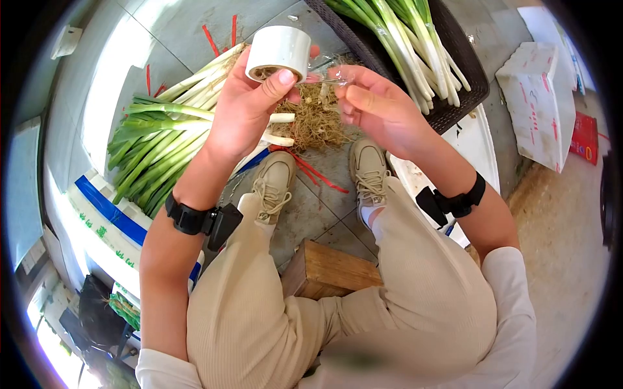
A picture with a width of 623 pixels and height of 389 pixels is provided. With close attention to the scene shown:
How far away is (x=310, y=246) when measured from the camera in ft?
2.031

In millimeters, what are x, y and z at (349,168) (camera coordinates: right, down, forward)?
(109, -96, 560)

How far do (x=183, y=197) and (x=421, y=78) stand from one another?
0.589m

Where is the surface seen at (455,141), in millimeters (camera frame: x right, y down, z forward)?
(497, -208, 537)

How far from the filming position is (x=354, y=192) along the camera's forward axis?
60.7 centimetres

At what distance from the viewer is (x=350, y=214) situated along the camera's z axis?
63.3cm

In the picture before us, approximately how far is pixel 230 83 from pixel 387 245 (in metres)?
0.358

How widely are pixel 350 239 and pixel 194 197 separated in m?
0.555

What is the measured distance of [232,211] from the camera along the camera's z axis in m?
0.252

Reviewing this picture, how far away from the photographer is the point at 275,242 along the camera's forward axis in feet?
2.233

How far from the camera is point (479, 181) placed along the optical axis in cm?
20.3

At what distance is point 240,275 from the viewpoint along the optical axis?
249mm

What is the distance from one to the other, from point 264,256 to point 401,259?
0.241 m

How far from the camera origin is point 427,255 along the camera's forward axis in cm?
24.8

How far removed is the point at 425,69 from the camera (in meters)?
0.425

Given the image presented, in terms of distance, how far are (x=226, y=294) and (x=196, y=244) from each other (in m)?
0.086

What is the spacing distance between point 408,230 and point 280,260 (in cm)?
50.7

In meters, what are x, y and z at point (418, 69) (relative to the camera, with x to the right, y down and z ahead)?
(0.283, -0.352, 0.389)
